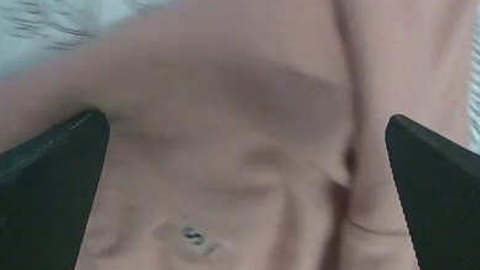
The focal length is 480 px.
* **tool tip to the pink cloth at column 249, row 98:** 17 millimetres
